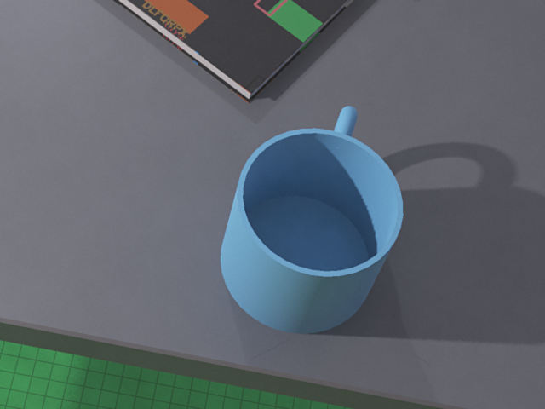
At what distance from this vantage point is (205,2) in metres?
0.833

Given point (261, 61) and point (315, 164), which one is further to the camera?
point (261, 61)

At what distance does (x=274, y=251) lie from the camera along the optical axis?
0.764 m

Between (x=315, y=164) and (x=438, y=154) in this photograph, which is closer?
(x=315, y=164)

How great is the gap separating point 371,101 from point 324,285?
18.0 cm

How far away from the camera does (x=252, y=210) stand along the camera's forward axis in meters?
0.775

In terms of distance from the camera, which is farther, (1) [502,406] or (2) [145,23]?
(2) [145,23]

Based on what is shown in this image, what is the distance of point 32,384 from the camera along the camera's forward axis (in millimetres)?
1682

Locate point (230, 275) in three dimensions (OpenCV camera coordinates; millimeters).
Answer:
(-24, 40, 740)

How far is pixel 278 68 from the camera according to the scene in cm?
82.8

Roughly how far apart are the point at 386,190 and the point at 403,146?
0.325 feet

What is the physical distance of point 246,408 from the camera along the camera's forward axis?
171.0 centimetres

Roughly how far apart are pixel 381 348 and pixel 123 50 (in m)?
0.246

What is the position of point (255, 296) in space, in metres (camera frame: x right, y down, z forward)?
(-0.010, 0.050, 0.725)

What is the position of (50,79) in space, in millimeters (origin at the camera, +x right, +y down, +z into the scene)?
(-135, -76, 802)

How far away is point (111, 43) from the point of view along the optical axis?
821 millimetres

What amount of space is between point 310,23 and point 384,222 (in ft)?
0.547

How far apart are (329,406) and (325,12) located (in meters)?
0.967

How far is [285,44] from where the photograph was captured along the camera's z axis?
82.7cm

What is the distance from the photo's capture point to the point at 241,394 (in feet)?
5.638

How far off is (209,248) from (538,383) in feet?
0.671
